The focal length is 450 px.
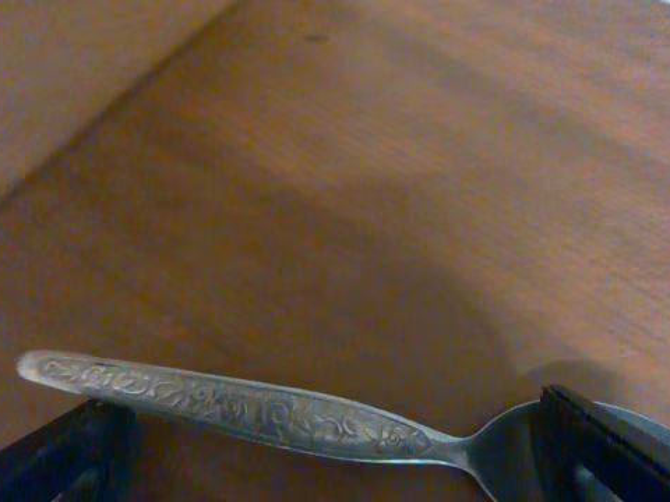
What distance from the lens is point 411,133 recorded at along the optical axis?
140 mm

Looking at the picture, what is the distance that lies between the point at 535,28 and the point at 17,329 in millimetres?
189

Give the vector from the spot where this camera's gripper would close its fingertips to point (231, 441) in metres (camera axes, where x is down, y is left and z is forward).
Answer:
(0.008, 0.023, 0.005)

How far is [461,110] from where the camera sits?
0.474 ft

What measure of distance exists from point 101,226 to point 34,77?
0.04 meters

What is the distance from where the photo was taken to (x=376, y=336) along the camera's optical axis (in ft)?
0.36

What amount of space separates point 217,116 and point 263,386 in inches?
3.40

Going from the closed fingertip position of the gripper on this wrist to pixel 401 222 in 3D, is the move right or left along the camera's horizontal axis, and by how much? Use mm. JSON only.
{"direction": "right", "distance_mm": 18}

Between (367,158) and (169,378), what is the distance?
3.19 inches

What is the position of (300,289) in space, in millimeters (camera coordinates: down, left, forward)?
(10, 9, 117)

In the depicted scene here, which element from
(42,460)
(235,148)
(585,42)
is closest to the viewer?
(42,460)

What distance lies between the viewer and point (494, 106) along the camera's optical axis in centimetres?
14.5

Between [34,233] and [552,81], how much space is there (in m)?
0.17

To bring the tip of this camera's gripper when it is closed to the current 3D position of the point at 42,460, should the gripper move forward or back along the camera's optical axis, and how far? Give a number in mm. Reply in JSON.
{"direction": "back", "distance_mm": 28}

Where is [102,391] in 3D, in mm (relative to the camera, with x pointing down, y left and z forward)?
(31, 51, 99)

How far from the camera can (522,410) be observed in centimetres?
10.1

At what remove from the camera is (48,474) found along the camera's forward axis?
0.07 metres

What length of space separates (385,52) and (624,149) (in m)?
0.08

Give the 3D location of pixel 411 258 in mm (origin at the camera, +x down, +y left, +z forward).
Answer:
(2, -20, 121)

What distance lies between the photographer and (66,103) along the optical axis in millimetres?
134

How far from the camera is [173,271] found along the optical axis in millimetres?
119

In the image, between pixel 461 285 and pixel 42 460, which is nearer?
pixel 42 460

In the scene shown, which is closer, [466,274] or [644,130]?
[466,274]

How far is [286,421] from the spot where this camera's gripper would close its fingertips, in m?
0.01

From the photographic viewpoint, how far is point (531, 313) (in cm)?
11.4

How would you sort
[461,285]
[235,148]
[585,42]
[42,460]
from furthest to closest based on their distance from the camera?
[585,42]
[235,148]
[461,285]
[42,460]
